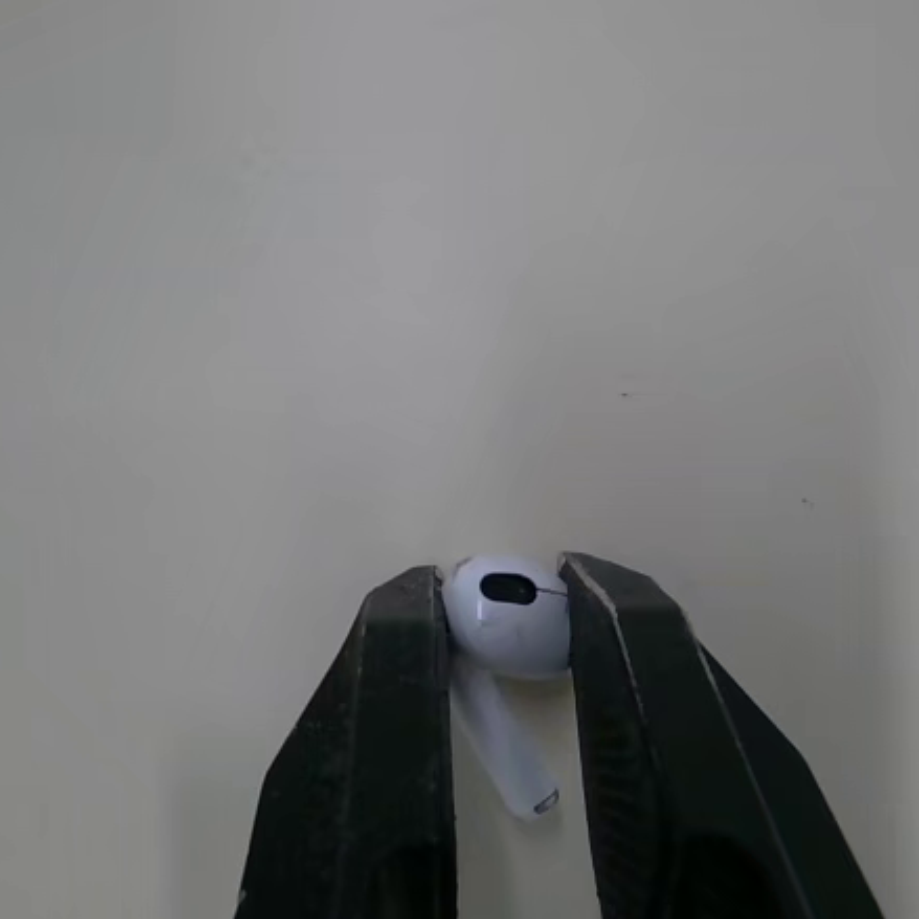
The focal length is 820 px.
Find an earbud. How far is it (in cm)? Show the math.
Pixel: (505, 606)
Endpoints: (506, 557), (506, 802)
Apparent size = 802 - 557 = 245 px
True size ≈ 2.9 cm
Distance = focal length × true size / apparent size = 820 × 2.9 / 245 = 9.7 cm
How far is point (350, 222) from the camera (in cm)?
10.8
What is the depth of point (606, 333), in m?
0.107
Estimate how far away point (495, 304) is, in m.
0.107
